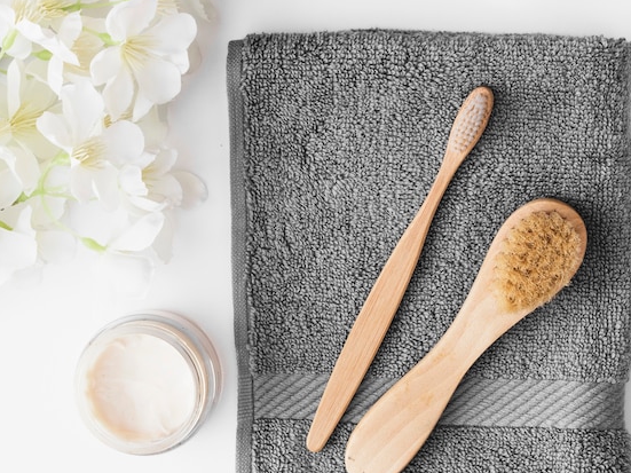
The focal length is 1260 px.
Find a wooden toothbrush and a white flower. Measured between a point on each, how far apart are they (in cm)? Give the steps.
Wooden toothbrush: pixel (395, 275), depth: about 58.1 cm
White flower: pixel (39, 5), depth: about 53.7 cm
Offset across the image: about 19.6 cm
Depth offset = 58.1 - 53.7 = 4.4 cm
Straight-line distance = sqrt(offset across the image^2 + depth offset^2) = sqrt(19.6^2 + 4.4^2) = 20.1 cm
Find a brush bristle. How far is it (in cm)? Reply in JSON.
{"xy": [536, 260], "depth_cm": 55.8}
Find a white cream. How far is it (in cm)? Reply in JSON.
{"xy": [141, 388], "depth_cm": 58.7}
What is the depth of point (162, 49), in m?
0.549
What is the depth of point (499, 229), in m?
0.577
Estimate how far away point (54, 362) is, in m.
0.612
